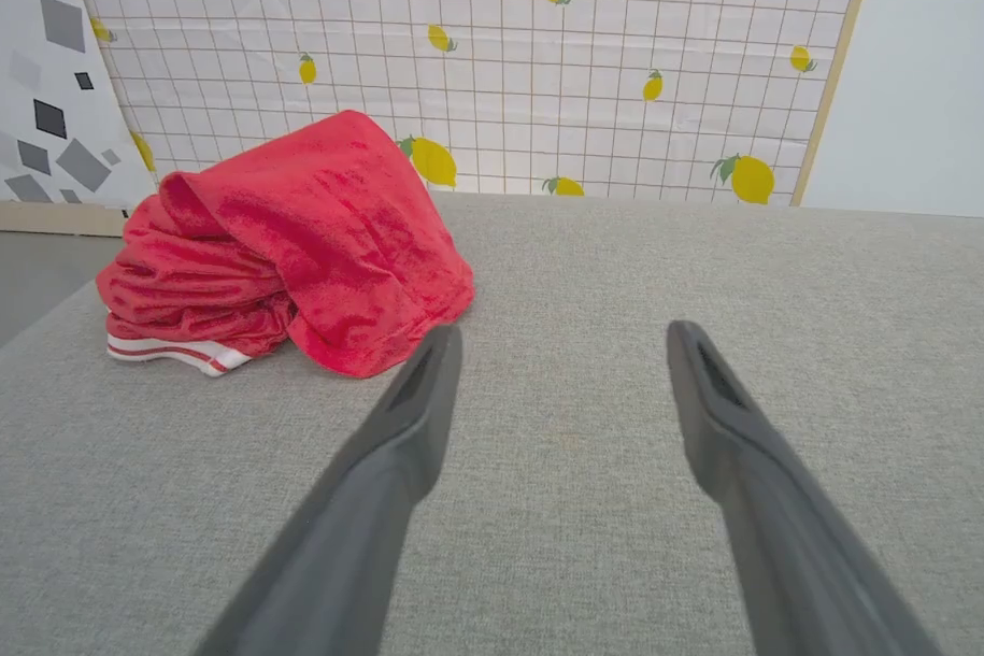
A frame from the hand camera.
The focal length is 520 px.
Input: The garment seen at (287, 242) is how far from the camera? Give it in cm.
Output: 23.9 cm
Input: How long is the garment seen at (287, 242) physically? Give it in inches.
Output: 6.9 in
